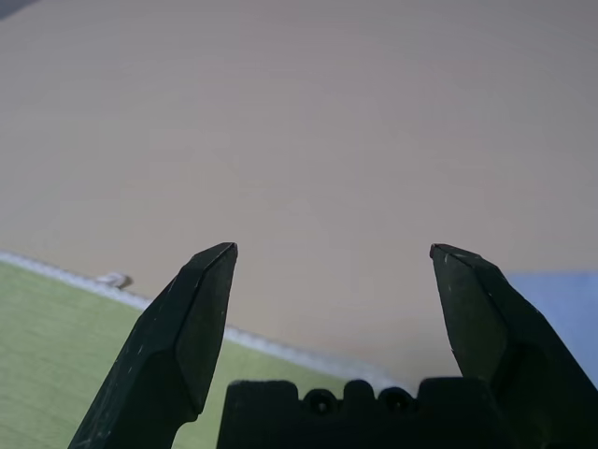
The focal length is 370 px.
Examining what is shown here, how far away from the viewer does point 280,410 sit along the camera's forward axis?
0.062 m

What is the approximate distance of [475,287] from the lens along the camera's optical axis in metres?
0.093

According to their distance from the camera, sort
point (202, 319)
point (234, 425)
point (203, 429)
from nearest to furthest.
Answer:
point (234, 425), point (202, 319), point (203, 429)

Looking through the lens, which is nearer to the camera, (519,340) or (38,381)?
(519,340)

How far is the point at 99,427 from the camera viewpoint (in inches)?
2.47

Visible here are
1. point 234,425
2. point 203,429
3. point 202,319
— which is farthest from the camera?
point 203,429

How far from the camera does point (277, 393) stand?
6.5 centimetres

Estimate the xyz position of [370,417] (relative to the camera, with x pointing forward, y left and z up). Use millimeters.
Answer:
(61, -13, -31)

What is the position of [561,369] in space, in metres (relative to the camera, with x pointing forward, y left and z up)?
(0.069, -0.050, -0.027)

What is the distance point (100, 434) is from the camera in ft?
0.204

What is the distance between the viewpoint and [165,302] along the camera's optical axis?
0.086 meters

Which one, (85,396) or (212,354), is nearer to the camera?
(212,354)

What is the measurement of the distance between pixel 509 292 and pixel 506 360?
0.017 metres

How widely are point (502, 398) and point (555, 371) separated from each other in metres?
0.018

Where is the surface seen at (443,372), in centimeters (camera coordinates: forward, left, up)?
(23.4, -9.5, -9.3)

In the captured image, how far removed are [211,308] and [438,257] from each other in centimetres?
7.1

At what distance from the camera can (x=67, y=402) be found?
9.18 inches

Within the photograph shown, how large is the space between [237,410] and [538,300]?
26.7 centimetres

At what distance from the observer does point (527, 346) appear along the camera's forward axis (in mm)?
75

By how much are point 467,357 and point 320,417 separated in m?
0.052

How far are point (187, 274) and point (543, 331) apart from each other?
0.082m

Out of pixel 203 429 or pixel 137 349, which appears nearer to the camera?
pixel 137 349

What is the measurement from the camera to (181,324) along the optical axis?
0.263 feet
